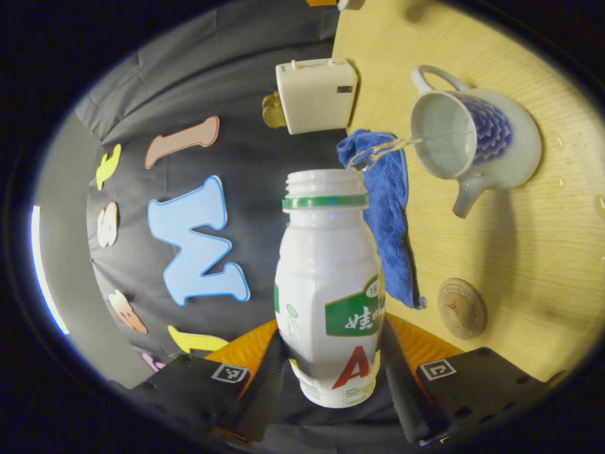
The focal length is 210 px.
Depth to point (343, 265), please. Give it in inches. About 3.3 in from the camera.
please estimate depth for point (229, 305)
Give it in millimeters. About 561 mm.
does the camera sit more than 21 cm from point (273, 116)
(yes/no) yes
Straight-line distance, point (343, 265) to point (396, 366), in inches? Approximately 2.6 in.
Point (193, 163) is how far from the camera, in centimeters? I'd say 55.8 cm.
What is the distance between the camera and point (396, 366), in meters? Close to 0.066 m.
